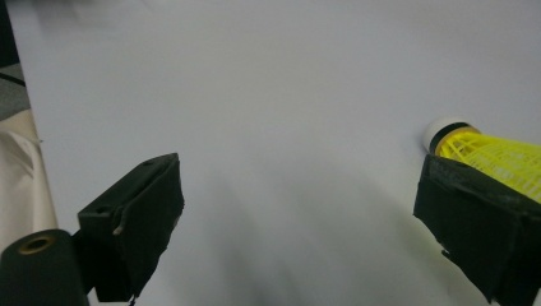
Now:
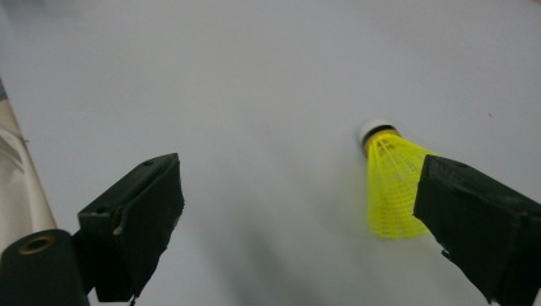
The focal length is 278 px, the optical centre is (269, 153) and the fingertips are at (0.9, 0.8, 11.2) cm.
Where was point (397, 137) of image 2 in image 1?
[477, 134]
